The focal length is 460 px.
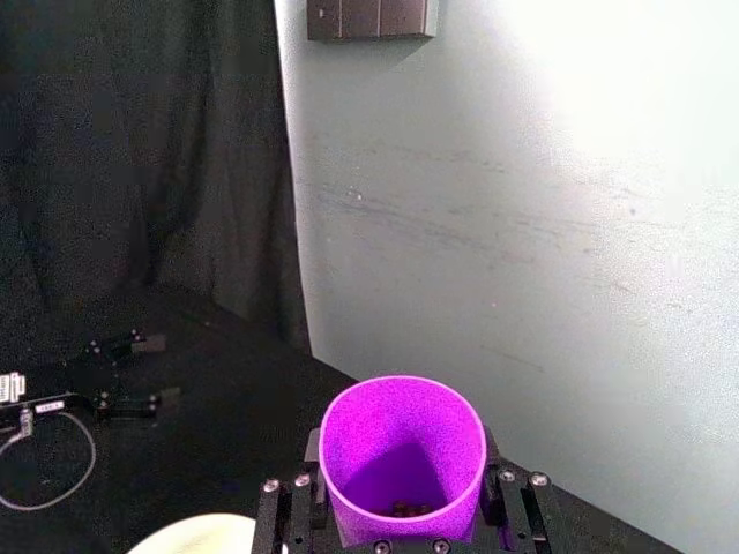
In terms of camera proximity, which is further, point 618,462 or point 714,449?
point 618,462

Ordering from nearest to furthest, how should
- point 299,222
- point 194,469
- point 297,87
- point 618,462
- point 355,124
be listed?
point 194,469 → point 618,462 → point 355,124 → point 297,87 → point 299,222

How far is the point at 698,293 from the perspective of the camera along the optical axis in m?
0.602

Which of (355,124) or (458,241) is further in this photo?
(355,124)

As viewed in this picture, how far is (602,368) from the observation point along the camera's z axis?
2.336 ft

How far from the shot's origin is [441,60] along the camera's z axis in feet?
2.421

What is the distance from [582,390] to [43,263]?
0.944 meters

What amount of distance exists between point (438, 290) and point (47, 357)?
0.663 m

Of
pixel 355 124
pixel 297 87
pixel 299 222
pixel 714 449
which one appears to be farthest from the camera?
pixel 299 222

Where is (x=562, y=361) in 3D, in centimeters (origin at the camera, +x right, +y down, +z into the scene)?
(32.2, 14.0, 75.1)

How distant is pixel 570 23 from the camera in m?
0.607

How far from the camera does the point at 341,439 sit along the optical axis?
15.6cm

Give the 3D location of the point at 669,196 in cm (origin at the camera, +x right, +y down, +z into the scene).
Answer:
(39.5, -10.6, 59.2)

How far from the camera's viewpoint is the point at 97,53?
744mm

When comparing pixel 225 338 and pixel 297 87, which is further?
pixel 297 87

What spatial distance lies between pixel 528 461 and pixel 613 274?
1.333 ft

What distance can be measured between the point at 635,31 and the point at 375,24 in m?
0.391

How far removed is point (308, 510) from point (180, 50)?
903 millimetres

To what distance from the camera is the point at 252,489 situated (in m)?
0.477

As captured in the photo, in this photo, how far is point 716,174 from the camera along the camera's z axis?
0.554 metres

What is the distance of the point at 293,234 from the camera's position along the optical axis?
0.962 metres

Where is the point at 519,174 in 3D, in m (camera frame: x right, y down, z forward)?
(0.235, -0.161, 0.710)

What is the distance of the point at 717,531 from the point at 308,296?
2.858 feet
